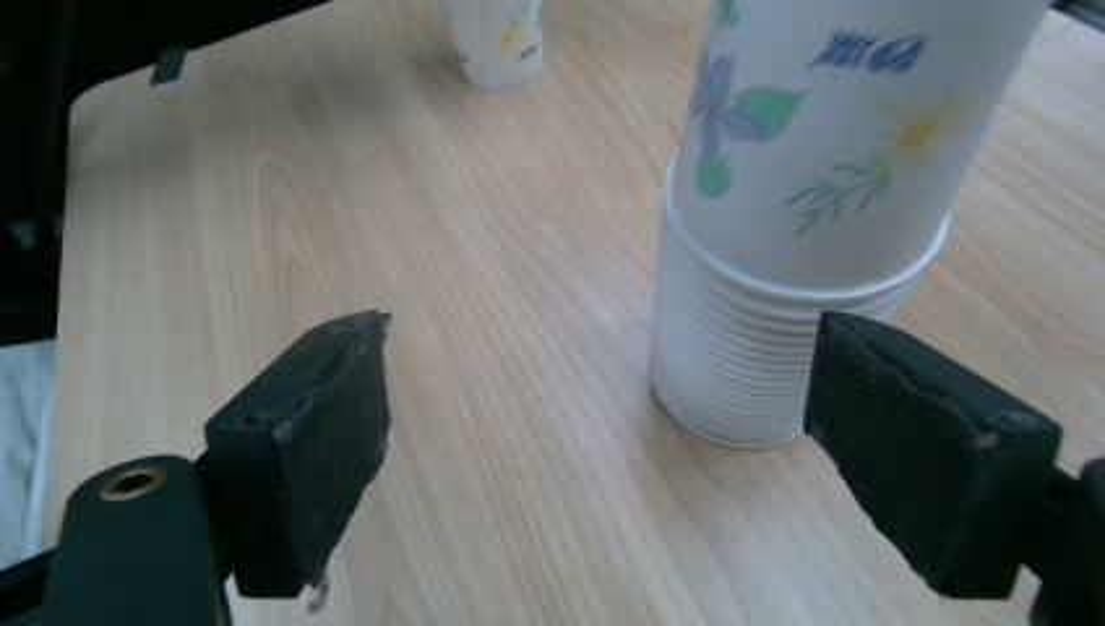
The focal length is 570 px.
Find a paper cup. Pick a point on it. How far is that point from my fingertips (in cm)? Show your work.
Where the fingertips would meet: pixel (596, 345), depth: about 11.2 cm
Paper cup: pixel (496, 40), depth: about 33.2 cm
Ahead = object depth - fingertip depth = 33.2 - 11.2 = 22.0 cm
Right of the fingertips: about -4.1 cm
Down from the fingertips: about -16.6 cm
Distance = sqrt(ahead^2 + right^2 + down^2) = sqrt(22.0^2 + (-4.1)^2 + (-16.6)^2) = 27.9 cm
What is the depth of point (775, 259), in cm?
13.2
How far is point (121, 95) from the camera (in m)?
0.412
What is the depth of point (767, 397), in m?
0.182
